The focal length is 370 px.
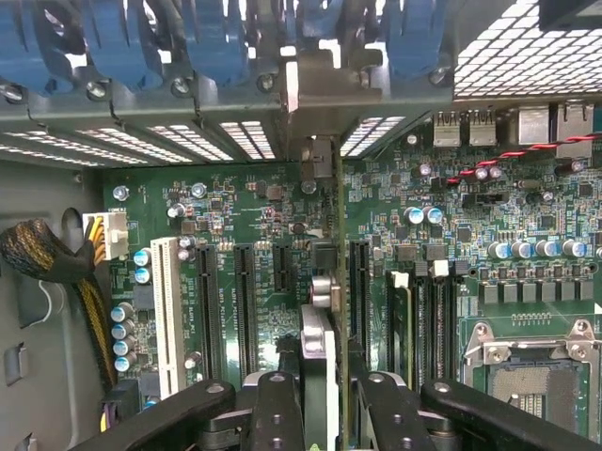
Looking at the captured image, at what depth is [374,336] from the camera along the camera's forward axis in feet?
0.667

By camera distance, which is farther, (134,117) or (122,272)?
(122,272)

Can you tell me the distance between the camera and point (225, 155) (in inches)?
6.67

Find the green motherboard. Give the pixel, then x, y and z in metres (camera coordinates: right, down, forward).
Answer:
[255,217], at (-0.024, -0.007, 0.200)

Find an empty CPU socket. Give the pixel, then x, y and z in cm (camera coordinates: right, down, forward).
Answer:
[531,380], at (12.9, 8.4, 20.4)

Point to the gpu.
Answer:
(330, 349)

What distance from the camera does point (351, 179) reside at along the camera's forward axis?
199mm

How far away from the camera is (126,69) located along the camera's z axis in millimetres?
78

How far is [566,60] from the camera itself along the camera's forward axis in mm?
120

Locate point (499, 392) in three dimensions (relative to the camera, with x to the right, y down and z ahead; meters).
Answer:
(0.111, 0.090, 0.204)

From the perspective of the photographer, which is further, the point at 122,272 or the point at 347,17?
the point at 122,272

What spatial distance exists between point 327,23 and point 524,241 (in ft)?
0.578

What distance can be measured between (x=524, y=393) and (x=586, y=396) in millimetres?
36

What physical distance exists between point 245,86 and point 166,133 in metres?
0.040

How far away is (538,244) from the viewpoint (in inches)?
7.85

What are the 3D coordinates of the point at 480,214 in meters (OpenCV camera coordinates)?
(0.098, -0.008, 0.200)

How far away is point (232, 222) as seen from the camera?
0.200 m

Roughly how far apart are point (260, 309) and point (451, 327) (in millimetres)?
105

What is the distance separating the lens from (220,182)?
19.9 centimetres

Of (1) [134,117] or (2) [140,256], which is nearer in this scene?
(1) [134,117]
